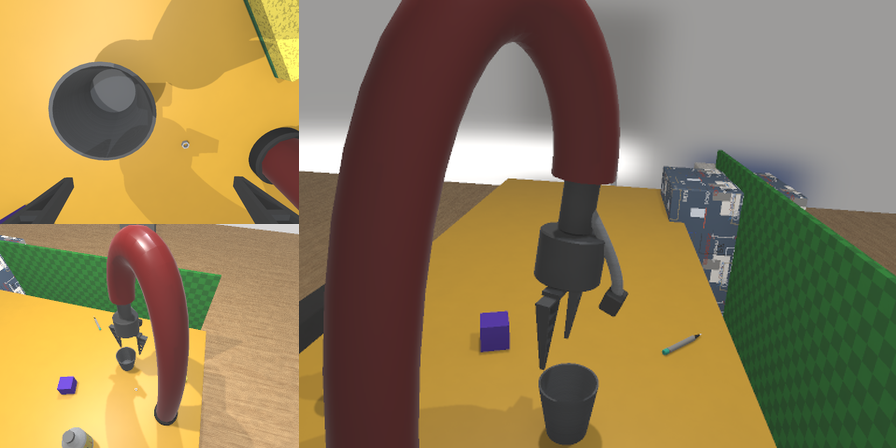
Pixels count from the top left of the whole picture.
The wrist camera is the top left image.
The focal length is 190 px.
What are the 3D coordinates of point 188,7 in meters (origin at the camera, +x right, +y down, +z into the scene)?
(0.043, -0.115, 0.204)

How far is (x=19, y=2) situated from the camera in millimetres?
188

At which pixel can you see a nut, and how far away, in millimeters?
(186, 145), 264 millimeters

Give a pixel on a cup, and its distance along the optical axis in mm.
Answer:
[102,111], 228 mm

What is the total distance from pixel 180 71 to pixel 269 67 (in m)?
0.12

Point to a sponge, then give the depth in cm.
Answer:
(278, 34), 19.3 cm

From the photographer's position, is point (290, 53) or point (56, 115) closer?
point (56, 115)

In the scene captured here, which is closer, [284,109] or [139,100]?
[139,100]

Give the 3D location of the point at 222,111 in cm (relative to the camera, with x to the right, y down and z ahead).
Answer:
(10.0, -0.1, 25.2)

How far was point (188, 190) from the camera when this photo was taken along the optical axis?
297mm

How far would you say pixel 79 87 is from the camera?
0.605 ft

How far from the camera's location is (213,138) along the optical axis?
26.6 centimetres

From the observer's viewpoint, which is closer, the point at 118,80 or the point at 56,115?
the point at 56,115

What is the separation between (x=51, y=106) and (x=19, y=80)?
0.11m

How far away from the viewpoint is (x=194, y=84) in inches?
9.27

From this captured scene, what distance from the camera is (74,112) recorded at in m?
0.18

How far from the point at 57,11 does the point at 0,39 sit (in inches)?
2.73

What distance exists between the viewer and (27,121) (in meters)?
0.23

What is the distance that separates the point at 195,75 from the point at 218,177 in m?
0.17

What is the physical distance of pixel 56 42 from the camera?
20.4 centimetres
